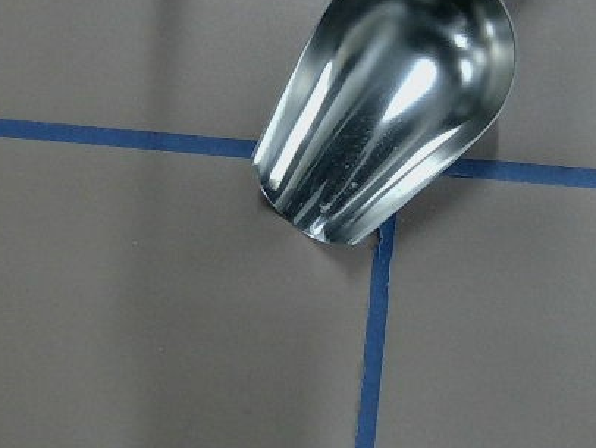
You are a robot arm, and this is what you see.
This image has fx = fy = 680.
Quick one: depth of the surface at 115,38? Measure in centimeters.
37.8 cm.
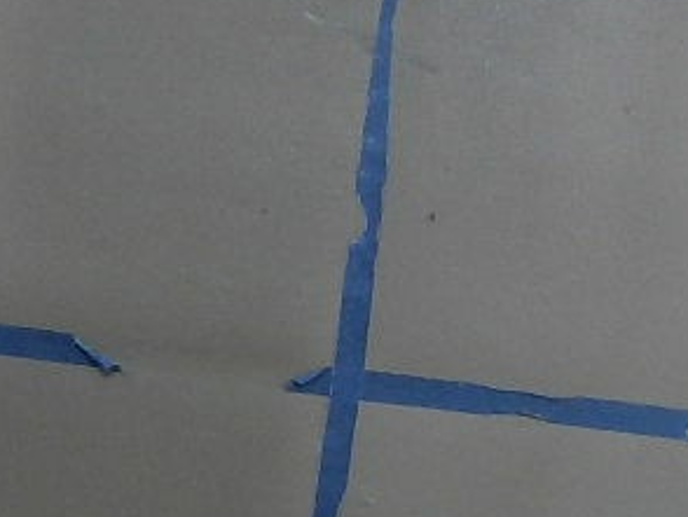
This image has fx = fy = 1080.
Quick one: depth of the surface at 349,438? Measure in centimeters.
35.1 cm.
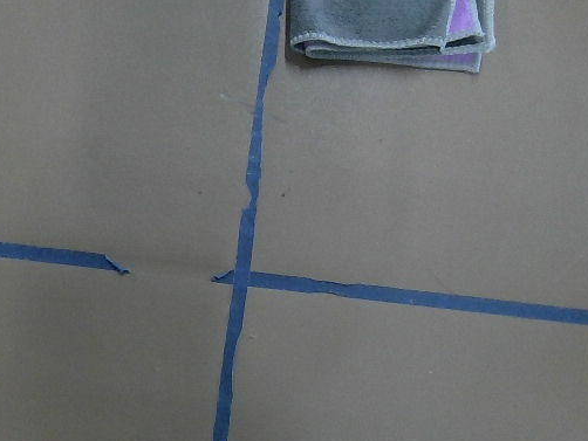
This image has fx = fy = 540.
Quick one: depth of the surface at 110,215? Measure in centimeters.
35.0 cm.
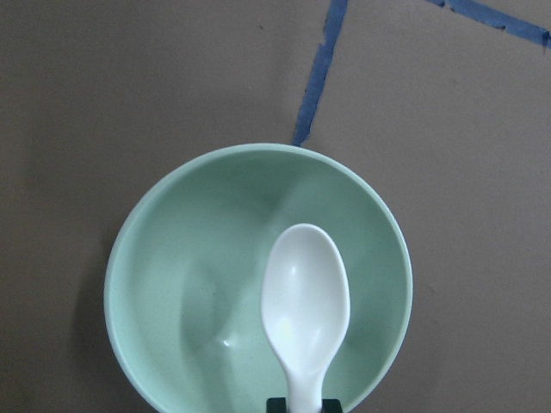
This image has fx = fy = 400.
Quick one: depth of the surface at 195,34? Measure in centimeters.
21.5 cm.
